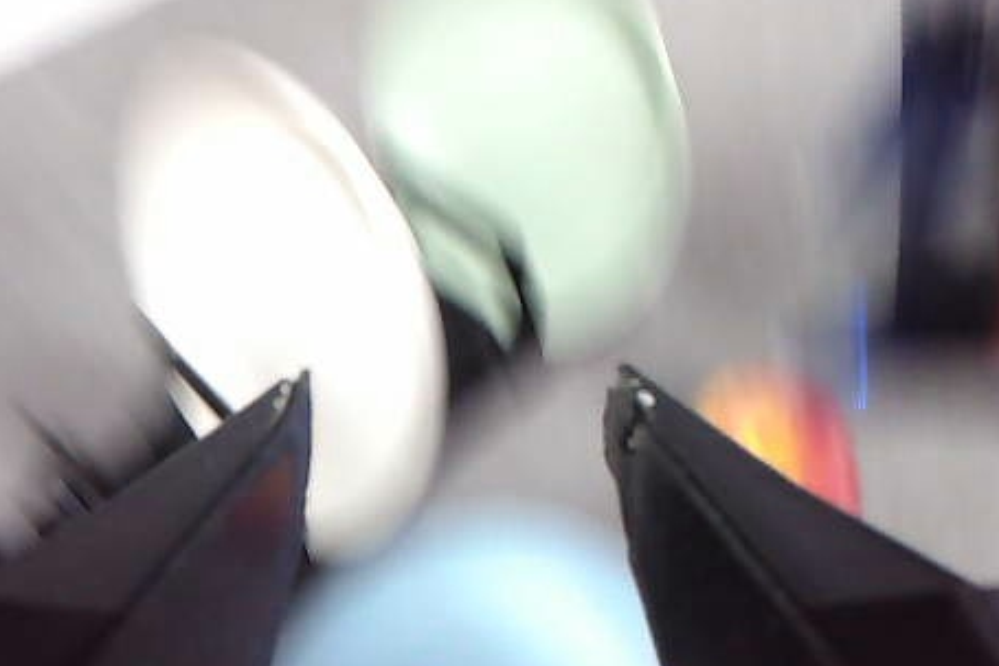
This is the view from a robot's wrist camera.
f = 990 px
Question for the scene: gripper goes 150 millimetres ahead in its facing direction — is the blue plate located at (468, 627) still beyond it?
Yep
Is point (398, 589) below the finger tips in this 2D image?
Yep
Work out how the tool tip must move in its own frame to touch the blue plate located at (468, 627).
Right: 2 millimetres / down: 254 millimetres / forward: 236 millimetres
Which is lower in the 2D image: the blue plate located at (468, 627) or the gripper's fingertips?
The blue plate located at (468, 627)
